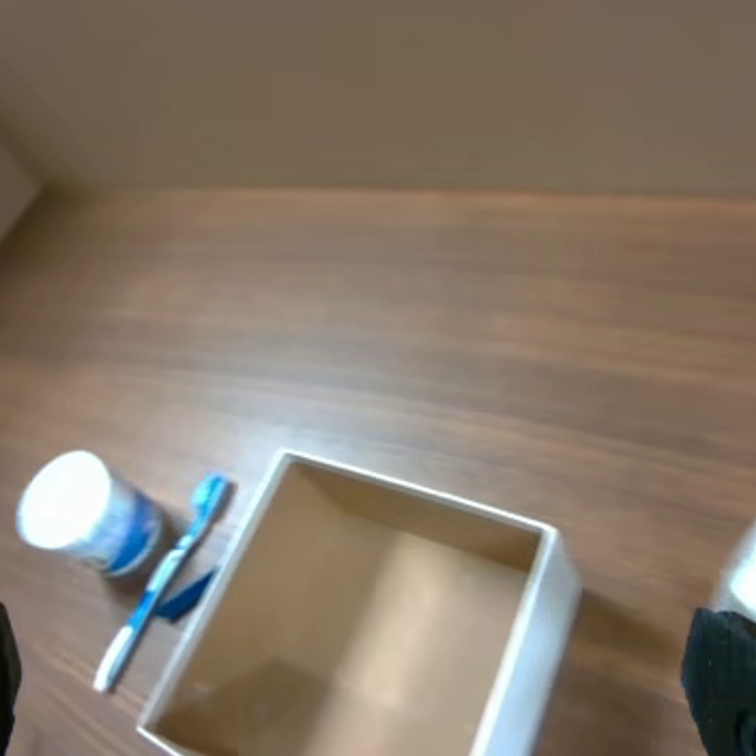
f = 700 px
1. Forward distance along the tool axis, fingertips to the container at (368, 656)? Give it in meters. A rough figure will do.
0.28m
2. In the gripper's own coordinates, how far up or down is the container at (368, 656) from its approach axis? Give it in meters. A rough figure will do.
down 0.29m
